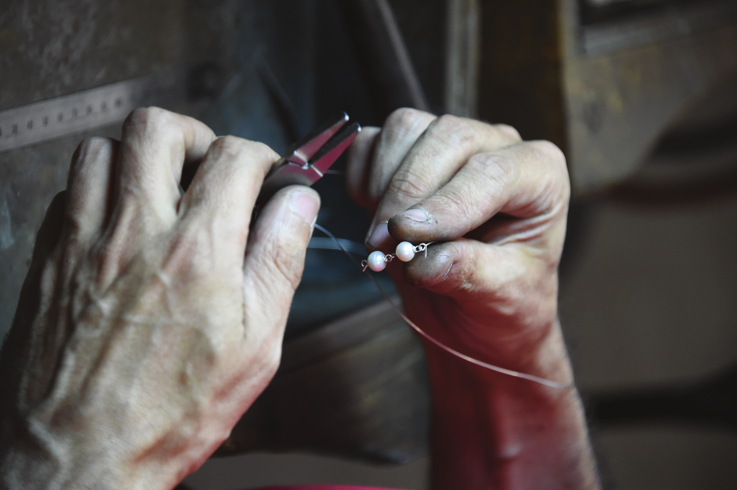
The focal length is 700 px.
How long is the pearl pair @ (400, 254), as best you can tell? close to 0.020 metres
